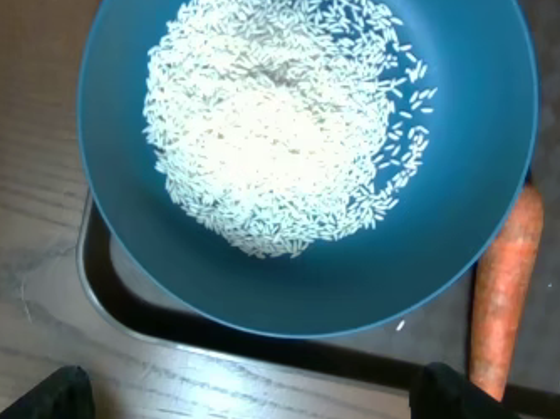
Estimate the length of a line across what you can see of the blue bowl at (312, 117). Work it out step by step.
Physical span ≈ 20.5 cm
Edges: (79, 117), (537, 117)
Span in pixels = 537 - 79 = 458 px
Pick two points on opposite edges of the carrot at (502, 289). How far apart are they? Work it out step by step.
Physical span ≈ 2.6 cm
Edges: (475, 283), (525, 295)
Span in pixels = sqrt((525 - 475)^2 + (295 - 283)^2) = 51 px
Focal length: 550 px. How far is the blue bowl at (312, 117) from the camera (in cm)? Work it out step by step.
Depth = focal length * physical span / span in pixels = 550 * 20.5 / 458 = 24.6 cm
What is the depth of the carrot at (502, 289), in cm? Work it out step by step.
Depth = focal length * physical span / span in pixels = 550 * 2.6 / 51 = 28.0 cm
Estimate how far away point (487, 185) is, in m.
0.262
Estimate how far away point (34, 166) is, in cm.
28.1
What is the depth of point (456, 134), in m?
0.278
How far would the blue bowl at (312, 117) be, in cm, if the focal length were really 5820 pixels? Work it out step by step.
Depth = focal length * physical span / span in pixels = 5820 * 20.5 / 458 = 260.5 cm
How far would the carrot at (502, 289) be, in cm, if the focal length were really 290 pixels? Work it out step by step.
Depth = focal length * physical span / span in pixels = 290 * 2.6 / 51 = 14.8 cm
